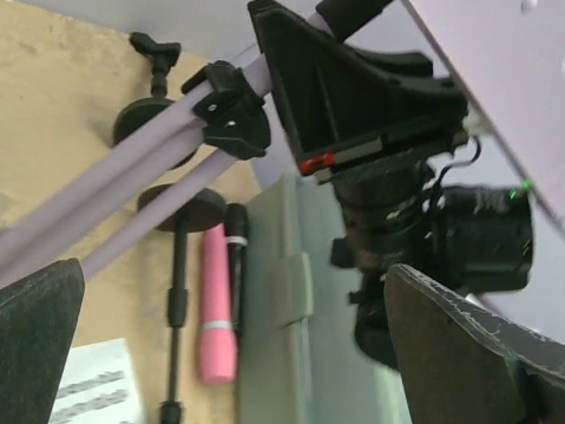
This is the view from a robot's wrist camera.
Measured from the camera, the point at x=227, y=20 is 86.2 cm away.
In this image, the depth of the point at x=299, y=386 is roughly 58.7 cm.
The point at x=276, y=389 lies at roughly 60.8 cm from the camera.
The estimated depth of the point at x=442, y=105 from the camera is 28.6 cm.
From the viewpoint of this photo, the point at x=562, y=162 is 28.7 cm away.
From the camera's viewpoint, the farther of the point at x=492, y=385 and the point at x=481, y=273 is the point at x=481, y=273.
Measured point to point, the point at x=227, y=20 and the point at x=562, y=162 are 69.7 cm apart.
